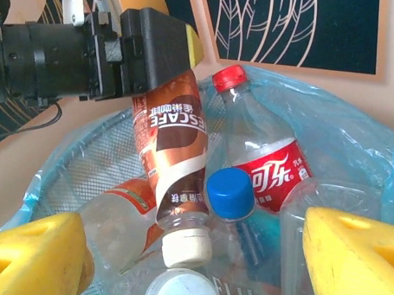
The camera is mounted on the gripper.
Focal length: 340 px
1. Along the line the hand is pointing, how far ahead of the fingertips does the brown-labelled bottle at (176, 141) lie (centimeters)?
About 13.8 centimeters.
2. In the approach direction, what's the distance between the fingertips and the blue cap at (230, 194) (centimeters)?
About 9.9 centimeters.
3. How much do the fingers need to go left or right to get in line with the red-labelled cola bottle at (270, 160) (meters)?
0.067 meters right.
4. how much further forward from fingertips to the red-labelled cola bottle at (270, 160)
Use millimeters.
About 158 millimeters.
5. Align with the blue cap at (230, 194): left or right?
Right.
